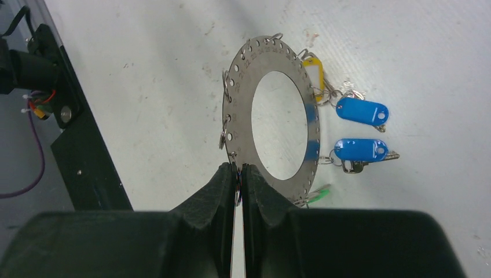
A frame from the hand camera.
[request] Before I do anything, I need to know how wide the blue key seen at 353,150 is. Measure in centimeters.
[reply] approx. 2.2 cm
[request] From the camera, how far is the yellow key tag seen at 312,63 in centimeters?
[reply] approx. 26.4 cm
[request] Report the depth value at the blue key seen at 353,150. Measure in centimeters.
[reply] approx. 25.0 cm
